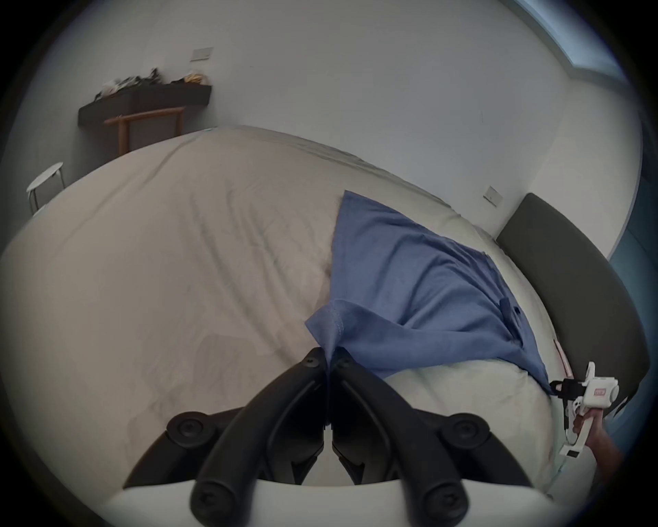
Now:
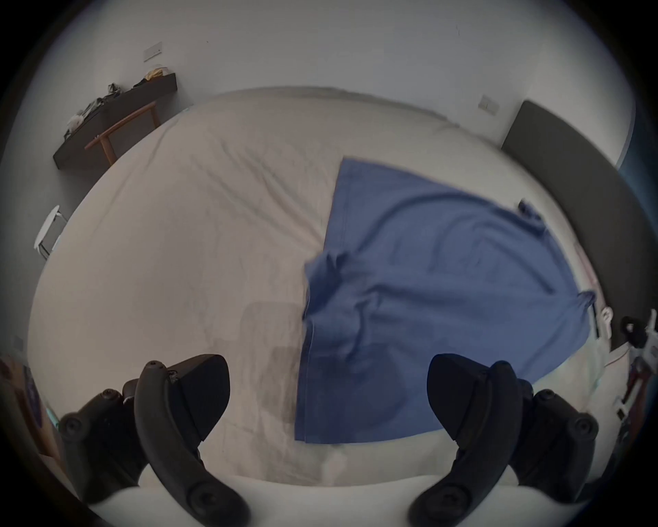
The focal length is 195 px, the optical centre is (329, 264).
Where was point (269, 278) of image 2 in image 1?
hidden
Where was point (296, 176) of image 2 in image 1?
[298, 273]
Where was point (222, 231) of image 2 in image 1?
[196, 331]
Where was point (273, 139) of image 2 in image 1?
[282, 208]
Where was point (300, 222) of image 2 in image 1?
[292, 347]
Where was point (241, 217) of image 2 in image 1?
[222, 318]
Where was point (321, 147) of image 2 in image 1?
[330, 234]
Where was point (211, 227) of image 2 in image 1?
[183, 319]
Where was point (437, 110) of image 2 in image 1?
[443, 199]
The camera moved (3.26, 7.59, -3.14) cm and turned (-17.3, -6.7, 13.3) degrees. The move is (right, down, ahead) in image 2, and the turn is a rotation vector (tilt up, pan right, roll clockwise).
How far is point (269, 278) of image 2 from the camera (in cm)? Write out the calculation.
Match in image 1: hidden, so can't triangulate
Depth ≈ 17.9 cm
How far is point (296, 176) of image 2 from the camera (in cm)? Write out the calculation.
Match in image 1: (298, 273)
Lens distortion: too large to triangulate
Depth ≈ 27.3 cm
